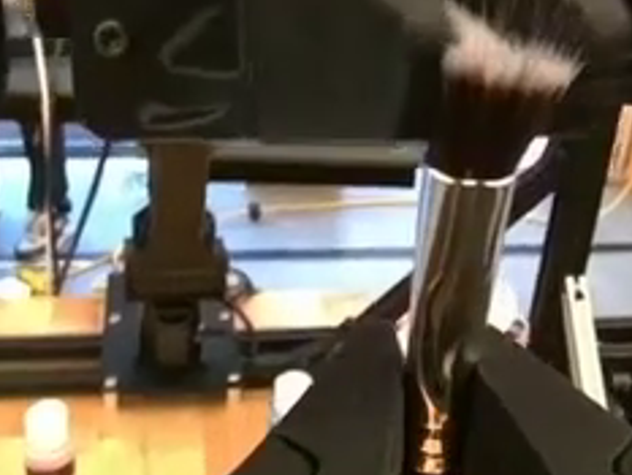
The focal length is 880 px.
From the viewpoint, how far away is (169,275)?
28.73 inches

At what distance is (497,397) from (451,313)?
0.01 m

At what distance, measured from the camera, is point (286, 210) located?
3323 mm

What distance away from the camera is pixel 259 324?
2.923 feet

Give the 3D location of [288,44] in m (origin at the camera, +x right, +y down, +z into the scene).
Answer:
(-0.003, -0.021, 0.097)

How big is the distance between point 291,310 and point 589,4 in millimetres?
841

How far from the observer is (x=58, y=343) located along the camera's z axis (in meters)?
0.83

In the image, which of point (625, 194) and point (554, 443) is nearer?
point (554, 443)

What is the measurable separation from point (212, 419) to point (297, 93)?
27.64 inches

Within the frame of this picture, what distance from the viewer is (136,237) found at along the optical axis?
0.73m

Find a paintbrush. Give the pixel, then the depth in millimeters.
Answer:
[446, 242], 85 millimeters

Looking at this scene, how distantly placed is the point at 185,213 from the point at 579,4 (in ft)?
2.06

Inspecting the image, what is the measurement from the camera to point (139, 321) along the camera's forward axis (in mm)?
838

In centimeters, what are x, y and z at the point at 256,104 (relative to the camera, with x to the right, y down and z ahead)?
(-0.8, -1.7, 11.1)

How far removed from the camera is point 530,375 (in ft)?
0.29

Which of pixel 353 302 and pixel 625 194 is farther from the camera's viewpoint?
pixel 625 194

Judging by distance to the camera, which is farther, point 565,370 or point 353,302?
point 353,302

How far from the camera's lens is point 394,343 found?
0.10 meters

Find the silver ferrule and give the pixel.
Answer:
(419, 394)
